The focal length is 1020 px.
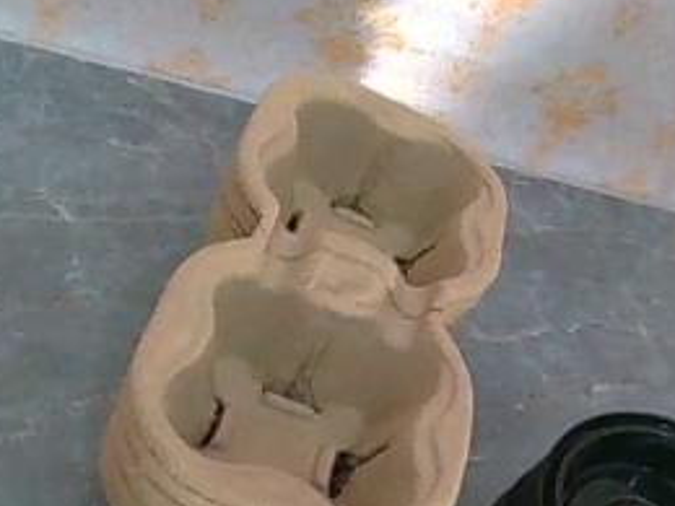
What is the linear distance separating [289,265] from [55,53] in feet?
0.698

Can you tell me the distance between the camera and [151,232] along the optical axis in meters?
0.456

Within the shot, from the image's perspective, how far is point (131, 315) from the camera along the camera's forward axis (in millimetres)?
420

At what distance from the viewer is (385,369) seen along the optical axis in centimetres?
35.7

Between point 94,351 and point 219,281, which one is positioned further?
point 94,351

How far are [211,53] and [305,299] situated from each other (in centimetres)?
23.9

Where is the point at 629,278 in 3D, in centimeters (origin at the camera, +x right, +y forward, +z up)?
(16.5, 56.9, -1.4)

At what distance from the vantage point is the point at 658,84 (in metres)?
0.601

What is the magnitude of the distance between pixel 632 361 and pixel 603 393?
0.035m

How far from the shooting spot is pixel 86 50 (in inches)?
21.04

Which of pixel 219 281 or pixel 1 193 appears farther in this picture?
pixel 1 193

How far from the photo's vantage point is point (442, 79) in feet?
1.912

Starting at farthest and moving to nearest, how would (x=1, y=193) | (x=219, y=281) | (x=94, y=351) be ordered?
(x=1, y=193) > (x=94, y=351) > (x=219, y=281)

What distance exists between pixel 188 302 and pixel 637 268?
13.33 inches

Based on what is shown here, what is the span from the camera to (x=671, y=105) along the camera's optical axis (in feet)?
2.012

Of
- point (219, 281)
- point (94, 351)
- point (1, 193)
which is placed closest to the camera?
point (219, 281)

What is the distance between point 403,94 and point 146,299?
0.732ft

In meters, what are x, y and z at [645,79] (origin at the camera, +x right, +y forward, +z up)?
(0.179, 0.599, 0.100)

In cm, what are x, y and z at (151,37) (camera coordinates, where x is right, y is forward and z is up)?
(-9.2, 54.0, 10.6)

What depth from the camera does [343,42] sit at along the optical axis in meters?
0.559

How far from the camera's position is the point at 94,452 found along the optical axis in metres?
0.372

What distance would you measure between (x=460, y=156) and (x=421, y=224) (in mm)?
33
